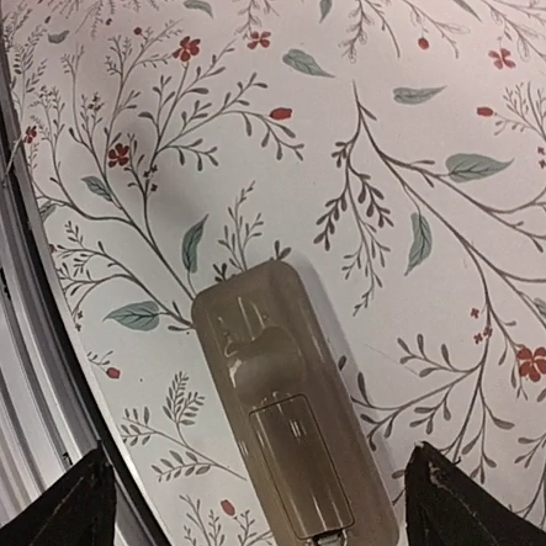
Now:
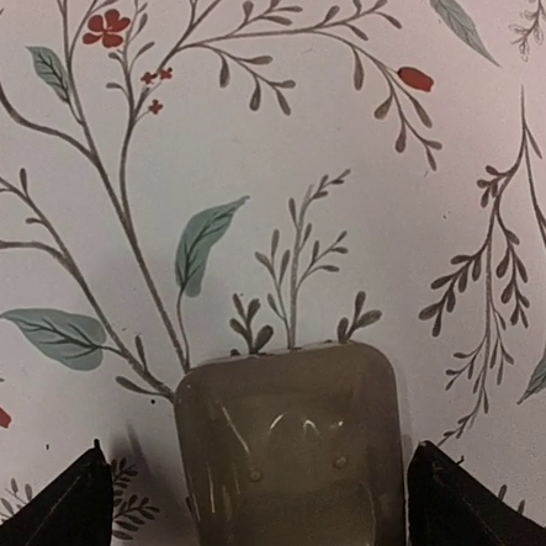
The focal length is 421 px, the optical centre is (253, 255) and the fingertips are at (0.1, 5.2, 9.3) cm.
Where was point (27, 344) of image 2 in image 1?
[121, 327]
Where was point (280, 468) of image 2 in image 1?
[239, 332]
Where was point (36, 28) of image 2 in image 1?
[82, 167]
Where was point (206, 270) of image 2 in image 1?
[197, 257]
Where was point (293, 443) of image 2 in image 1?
[243, 319]
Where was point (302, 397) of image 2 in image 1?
[241, 294]
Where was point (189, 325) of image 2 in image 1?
[196, 287]
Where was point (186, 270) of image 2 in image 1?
[188, 261]
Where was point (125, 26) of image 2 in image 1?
[127, 150]
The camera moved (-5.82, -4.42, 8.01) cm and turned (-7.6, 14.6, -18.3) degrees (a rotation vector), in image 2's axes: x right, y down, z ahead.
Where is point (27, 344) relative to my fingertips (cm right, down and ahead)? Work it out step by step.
In image 1: (121, 327)
Lens distortion: large, but it has little effect on this depth
With the camera's turn undone = (121, 327) rotated by (7.6, -14.6, 18.3) degrees = (-16, 208)
Parallax in y = 208 - 344 = -136 px
Pixels from centre = 208 - 255 = -47 px
Depth = (focal length * move down - pixels from centre * move ahead) / parallax = (421 * (-4.42) - (-47) * 8.01) / (-136) = (-1860.82 - (-376.47)) / (-136) = -1484.35 / (-136) = 10.9 cm
Right of the camera ~ -6.6 cm
Down from the camera ~ 2.6 cm
From the fingertips = (right, down, depth) - fingertips = (-6.6, 2.6, 10.9) - (0.1, 5.2, 9.3) = (-6.7, -2.6, 1.6) cm
Would closing now pinch that exact spot? no
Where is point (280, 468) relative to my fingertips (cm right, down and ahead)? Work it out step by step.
In image 1: (239, 332)
Lens distortion: too large to triangulate
Depth by eye ~ 7.6 cm
Right of the camera ~ 0.5 cm
Down from the camera ~ 4.2 cm
From the fingertips = (right, down, depth) - fingertips = (0.5, 4.2, 7.6) - (0.1, 5.2, 9.3) = (0.4, -1.0, -1.7) cm
Would closing now pinch that exact spot? maybe
